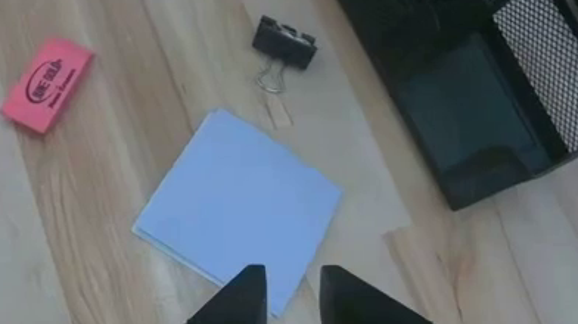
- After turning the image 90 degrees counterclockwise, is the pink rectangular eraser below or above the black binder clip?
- Below.
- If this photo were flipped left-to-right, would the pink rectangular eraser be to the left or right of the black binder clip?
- Right.
